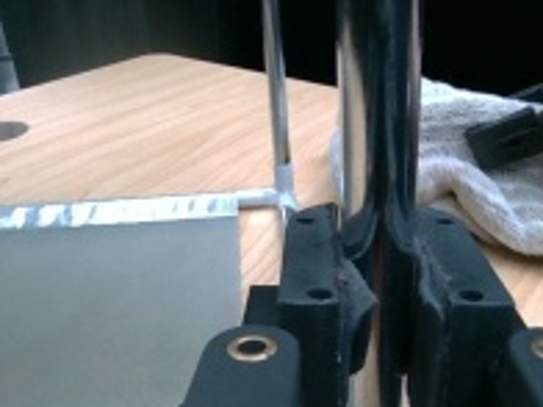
What distance is point [394, 366] from the camera at? Measure in cm. No need to be exact. Just the number.
=> 9
From where the camera sits, does the chrome upright post at [380, 98] lie nearer than point [51, 89]?
=> Yes.
What is the depth value of point [236, 112]? Measure in cm. No need to be exact. Just the number.
=> 53
i need the depth for point [87, 26]
Measure in cm. No need to be exact. Just the number.
=> 225
Tell me the distance from the camera to point [450, 372]. Measure in cm. No need to be exact. Just the number.
=> 8
